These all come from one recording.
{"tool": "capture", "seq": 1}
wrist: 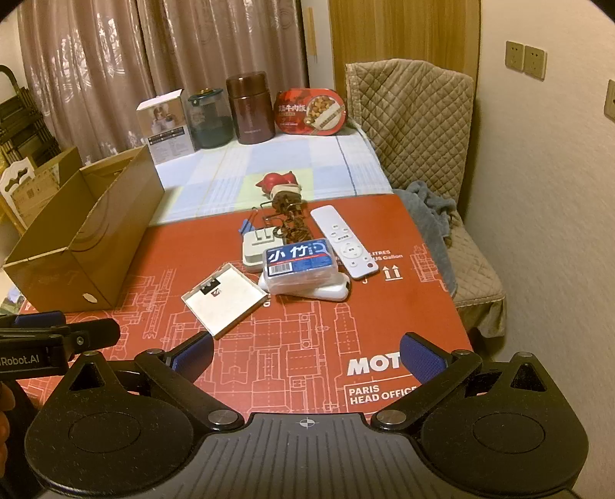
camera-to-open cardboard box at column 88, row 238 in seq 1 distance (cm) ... 32
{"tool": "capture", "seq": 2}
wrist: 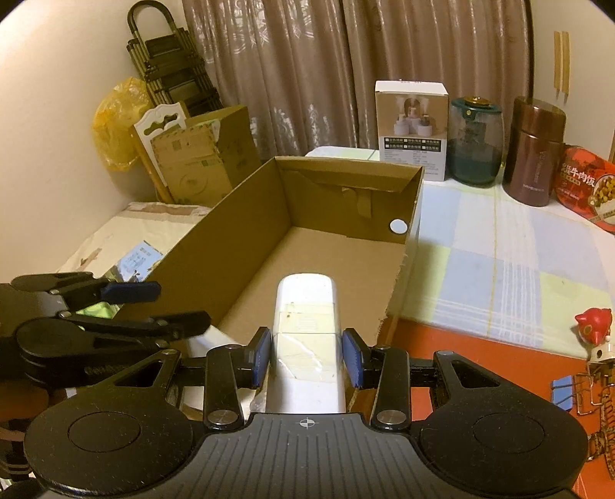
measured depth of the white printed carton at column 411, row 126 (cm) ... 45
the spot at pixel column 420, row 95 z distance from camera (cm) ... 41
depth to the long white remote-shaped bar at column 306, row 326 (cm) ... 14
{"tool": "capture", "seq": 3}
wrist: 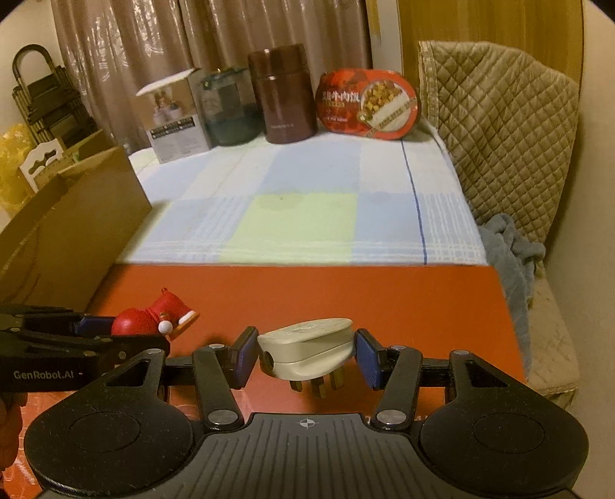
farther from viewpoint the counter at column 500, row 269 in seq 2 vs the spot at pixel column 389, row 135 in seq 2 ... spot at pixel column 389, row 135 in seq 2
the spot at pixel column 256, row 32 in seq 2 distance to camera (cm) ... 119
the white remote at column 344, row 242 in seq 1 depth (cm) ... 40
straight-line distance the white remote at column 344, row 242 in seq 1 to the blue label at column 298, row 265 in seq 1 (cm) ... 10
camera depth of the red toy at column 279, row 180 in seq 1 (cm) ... 50
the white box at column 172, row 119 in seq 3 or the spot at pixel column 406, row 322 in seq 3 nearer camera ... spot at pixel column 406, row 322 in seq 3
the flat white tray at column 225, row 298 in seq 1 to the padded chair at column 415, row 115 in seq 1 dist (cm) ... 76
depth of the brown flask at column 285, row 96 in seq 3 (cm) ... 46
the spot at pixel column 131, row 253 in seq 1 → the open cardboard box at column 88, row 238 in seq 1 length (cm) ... 12
